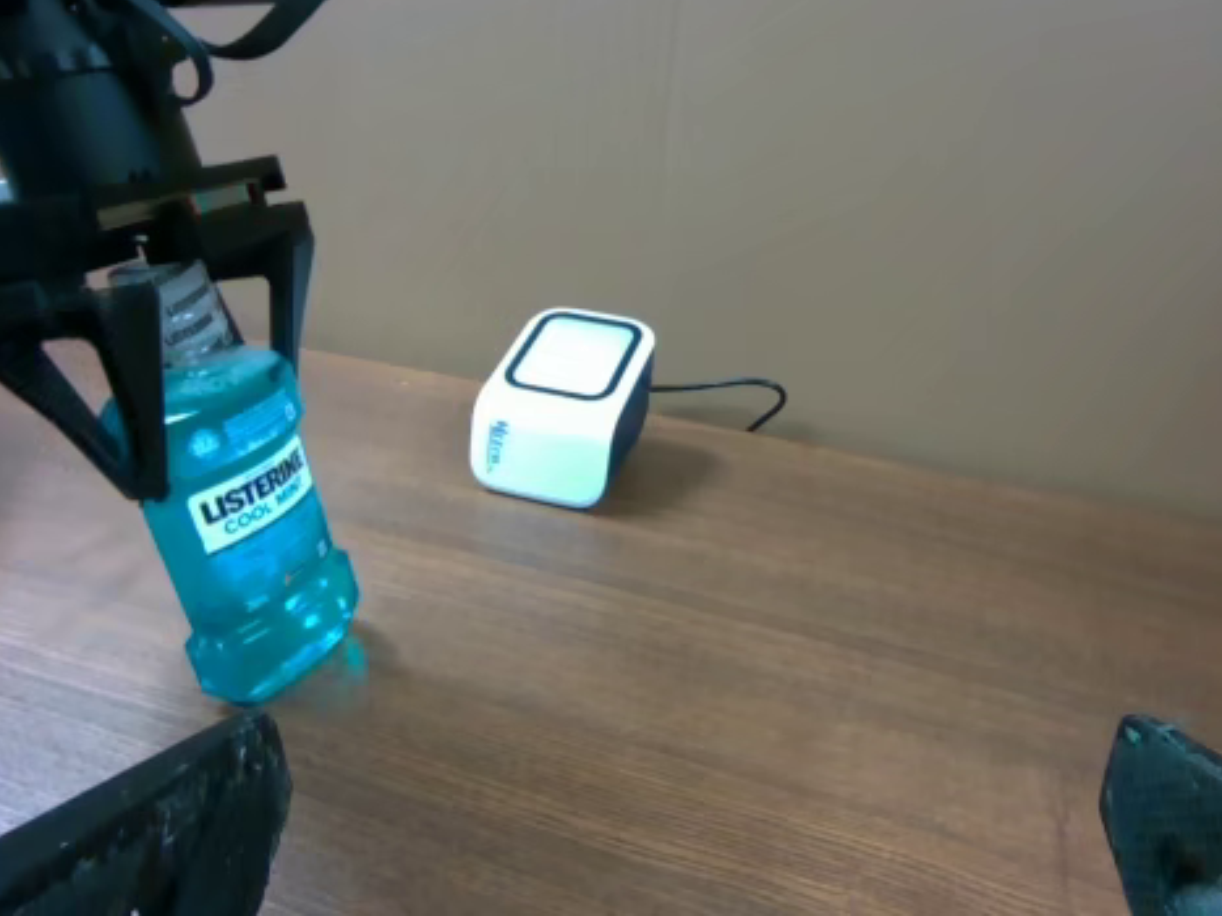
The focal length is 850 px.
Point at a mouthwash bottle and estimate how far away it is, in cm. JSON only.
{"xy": [252, 558], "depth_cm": 32.4}
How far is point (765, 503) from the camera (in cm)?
55.0
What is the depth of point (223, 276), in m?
0.323
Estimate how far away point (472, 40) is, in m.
0.614
